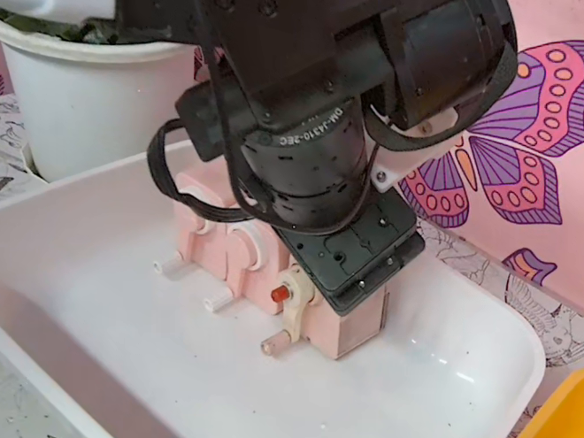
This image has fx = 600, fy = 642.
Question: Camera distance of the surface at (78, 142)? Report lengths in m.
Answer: 0.562m

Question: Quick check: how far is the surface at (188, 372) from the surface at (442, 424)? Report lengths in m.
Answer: 0.184m

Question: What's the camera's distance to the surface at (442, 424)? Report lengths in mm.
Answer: 415mm

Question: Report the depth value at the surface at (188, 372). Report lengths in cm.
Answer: 45.1cm

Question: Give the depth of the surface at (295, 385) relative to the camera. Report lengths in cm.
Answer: 44.2cm

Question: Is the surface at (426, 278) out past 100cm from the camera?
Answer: no

